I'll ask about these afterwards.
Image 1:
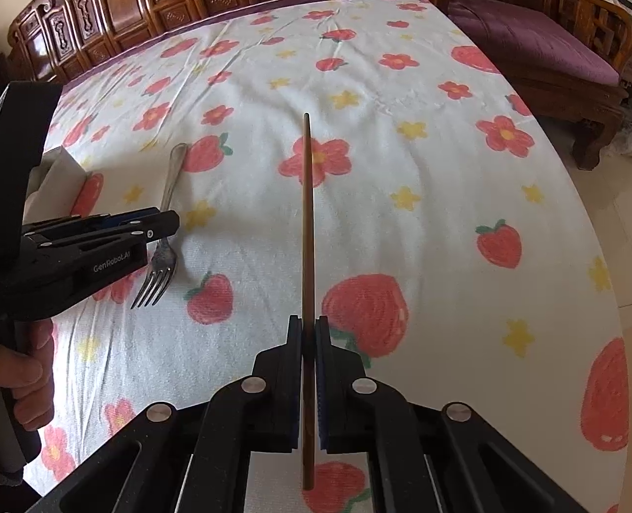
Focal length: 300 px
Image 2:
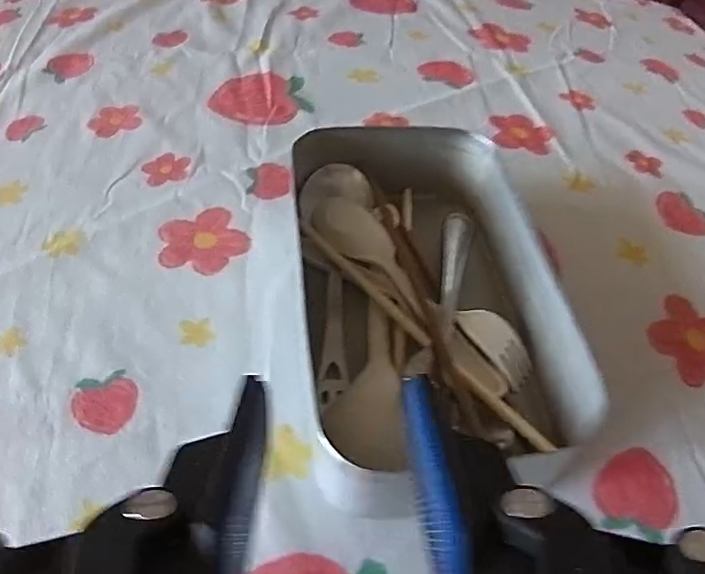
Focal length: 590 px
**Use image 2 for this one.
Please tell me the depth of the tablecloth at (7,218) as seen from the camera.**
approx. 33.6 cm

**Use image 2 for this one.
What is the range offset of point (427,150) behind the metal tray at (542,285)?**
approx. 6.9 cm

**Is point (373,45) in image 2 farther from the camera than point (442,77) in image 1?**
yes

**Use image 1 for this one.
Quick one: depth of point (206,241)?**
approx. 20.4 cm

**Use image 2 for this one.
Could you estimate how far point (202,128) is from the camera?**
approx. 41.1 cm

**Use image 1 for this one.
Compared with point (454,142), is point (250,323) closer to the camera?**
yes

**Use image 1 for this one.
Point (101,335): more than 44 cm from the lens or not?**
no

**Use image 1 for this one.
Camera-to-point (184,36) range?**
approx. 47.0 cm

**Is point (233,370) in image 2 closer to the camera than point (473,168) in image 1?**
no

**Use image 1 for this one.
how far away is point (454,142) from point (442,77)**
approx. 11.0 cm

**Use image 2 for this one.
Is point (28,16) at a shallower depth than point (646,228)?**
no

